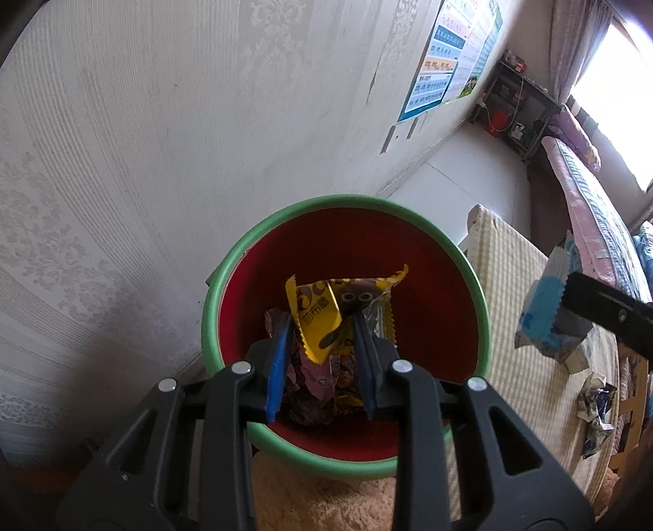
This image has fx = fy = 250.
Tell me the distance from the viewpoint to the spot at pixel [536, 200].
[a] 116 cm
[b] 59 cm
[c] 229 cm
a
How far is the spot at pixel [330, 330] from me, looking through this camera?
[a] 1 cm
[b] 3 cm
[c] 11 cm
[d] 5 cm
c
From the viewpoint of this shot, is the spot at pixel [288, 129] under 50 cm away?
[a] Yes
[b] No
a
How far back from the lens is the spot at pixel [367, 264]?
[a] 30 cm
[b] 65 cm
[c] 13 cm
a
